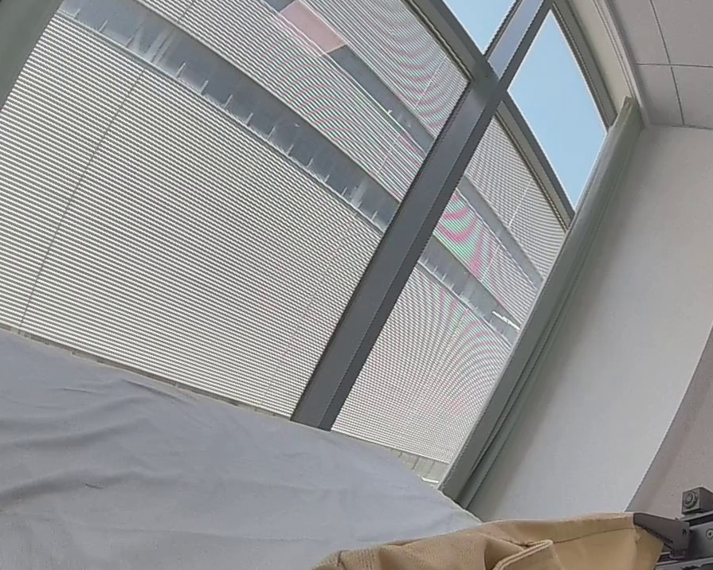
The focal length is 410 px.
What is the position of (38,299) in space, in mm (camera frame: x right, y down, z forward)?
(-836, -7, 945)

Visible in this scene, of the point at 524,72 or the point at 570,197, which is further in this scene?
the point at 570,197

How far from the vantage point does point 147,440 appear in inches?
26.39

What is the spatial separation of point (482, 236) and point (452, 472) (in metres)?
1.18

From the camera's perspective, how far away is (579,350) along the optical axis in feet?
6.78

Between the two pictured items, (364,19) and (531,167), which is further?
(531,167)

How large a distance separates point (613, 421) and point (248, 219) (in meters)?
1.89

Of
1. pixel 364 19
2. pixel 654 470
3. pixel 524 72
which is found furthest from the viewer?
pixel 524 72

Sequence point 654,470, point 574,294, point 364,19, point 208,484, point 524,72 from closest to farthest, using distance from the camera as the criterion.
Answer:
1. point 208,484
2. point 364,19
3. point 654,470
4. point 524,72
5. point 574,294

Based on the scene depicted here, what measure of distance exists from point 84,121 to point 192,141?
0.30 meters

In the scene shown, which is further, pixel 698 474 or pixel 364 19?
pixel 698 474

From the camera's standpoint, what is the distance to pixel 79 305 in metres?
1.02

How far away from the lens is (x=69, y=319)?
1008 mm

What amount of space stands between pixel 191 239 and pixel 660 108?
2.88m

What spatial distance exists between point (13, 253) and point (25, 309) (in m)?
0.15

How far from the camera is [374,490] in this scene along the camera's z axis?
1.02m

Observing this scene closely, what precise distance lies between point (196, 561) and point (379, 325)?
3.955ft

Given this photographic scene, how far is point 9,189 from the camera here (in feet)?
2.80

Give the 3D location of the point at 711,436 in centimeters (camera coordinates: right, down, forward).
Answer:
(213.8, 75.6, 187.5)

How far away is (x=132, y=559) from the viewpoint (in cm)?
34.8

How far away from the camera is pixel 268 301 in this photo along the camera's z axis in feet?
4.65

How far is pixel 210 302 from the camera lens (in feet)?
4.19

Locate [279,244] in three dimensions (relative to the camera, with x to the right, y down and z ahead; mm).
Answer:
(-257, -142, 1407)
